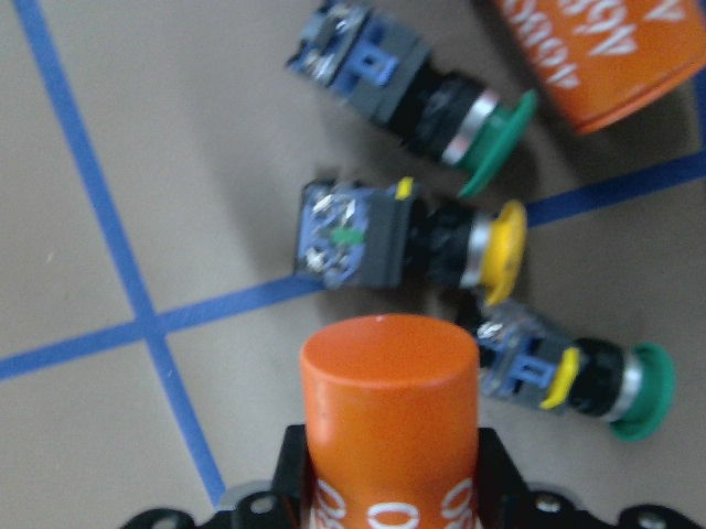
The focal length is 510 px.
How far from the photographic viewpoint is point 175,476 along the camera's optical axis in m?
0.243

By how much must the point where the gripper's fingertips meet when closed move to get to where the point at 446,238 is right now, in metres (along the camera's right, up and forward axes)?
(0.019, 0.067, 0.018)

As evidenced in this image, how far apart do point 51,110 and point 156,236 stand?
0.065 metres

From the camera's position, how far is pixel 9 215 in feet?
0.715

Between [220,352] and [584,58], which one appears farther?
[220,352]

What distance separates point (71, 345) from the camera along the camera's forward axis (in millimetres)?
230

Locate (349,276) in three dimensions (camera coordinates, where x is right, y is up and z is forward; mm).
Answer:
(-3, -4, 185)

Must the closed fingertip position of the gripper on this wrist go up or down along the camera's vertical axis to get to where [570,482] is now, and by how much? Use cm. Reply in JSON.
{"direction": "down", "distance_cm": 4.1}

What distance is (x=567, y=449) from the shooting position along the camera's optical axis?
0.747ft

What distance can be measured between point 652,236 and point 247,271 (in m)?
0.166

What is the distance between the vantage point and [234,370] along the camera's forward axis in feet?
0.749

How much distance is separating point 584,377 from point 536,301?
38mm

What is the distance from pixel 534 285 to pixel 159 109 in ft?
0.552

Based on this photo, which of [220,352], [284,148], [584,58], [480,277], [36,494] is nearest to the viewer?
[584,58]

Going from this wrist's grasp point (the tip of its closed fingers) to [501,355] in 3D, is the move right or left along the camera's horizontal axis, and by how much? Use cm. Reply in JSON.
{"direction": "right", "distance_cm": 4.0}

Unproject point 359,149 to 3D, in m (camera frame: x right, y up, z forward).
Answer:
(0.001, 0.045, 0.202)

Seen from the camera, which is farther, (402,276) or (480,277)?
(402,276)

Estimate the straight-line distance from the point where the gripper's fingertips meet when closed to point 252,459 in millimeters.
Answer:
104

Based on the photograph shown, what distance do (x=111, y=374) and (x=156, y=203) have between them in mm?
83

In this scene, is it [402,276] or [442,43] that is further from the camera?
[402,276]

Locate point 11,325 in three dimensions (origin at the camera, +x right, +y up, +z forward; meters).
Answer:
(-0.157, -0.028, 0.230)

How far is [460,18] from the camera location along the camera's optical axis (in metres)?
0.189

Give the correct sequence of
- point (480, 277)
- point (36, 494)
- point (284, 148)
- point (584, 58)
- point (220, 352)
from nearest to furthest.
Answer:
point (584, 58) → point (480, 277) → point (284, 148) → point (220, 352) → point (36, 494)

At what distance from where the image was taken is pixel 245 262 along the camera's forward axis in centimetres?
21.6

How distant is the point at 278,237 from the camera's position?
0.213 meters

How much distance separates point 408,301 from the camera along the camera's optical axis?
21.6cm
